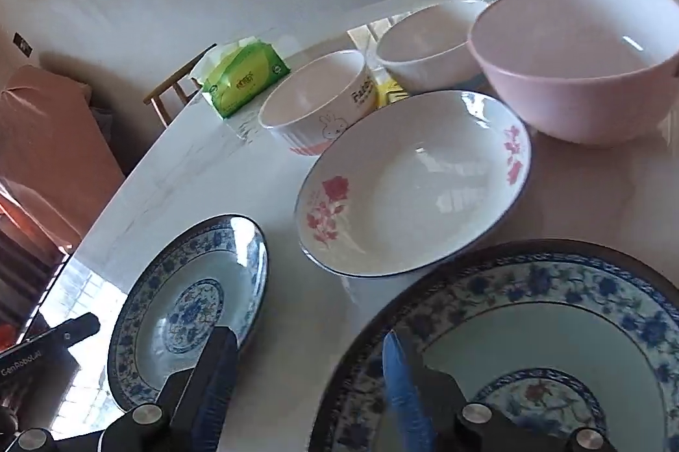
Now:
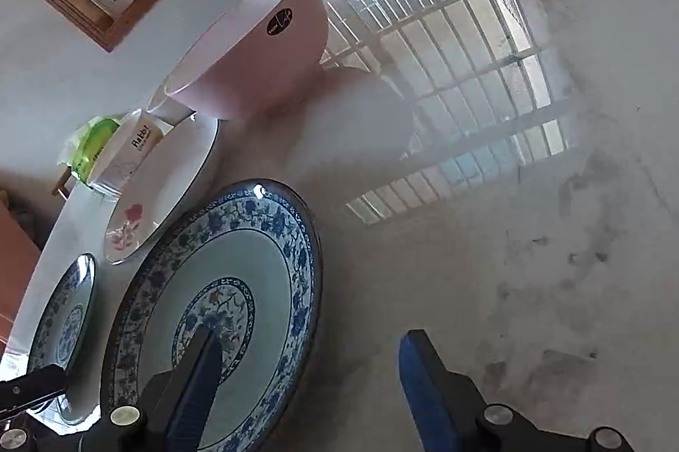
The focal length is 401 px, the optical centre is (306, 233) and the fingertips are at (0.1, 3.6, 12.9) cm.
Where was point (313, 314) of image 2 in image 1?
out of view
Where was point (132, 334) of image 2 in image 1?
[366, 396]
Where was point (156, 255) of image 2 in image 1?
[425, 291]
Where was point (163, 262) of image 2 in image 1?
[437, 305]
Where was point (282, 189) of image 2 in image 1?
[669, 289]
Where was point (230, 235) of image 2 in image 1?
[562, 309]
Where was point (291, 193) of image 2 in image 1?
out of view
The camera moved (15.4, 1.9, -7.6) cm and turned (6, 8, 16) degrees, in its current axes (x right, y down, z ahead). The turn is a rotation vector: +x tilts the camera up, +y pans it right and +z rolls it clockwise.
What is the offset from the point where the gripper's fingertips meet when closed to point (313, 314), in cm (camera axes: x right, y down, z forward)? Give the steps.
Same point in image 1: out of view, so can't triangulate
Depth by eye ≈ 16.4 cm
Right of the camera = (x - centre x) × depth / focal length = (313 - 306) × 16.4 / 401 = 0.3 cm
Down from the camera = (y - centre y) × depth / focal length = (314 - 233) × 16.4 / 401 = 3.3 cm
Offset = (right, down, depth) - fingertips = (0.3, 3.3, 16.4) - (0.1, 3.6, 12.9) = (0.2, -0.3, 3.5) cm
If I closed now, would that point be between the fingertips? no
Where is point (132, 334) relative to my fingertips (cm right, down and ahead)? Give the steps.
Same point in image 1: (366, 396)
Lens distortion: too large to triangulate
Depth by eye ≈ 27.5 cm
Right of the camera ≈ -13.2 cm
Down from the camera ≈ 7.6 cm
Offset = (right, down, depth) - fingertips = (-13.2, 7.6, 27.5) - (0.1, 3.6, 12.9) = (-13.3, 4.0, 14.6) cm
If I closed now, would that point be between the fingertips? no
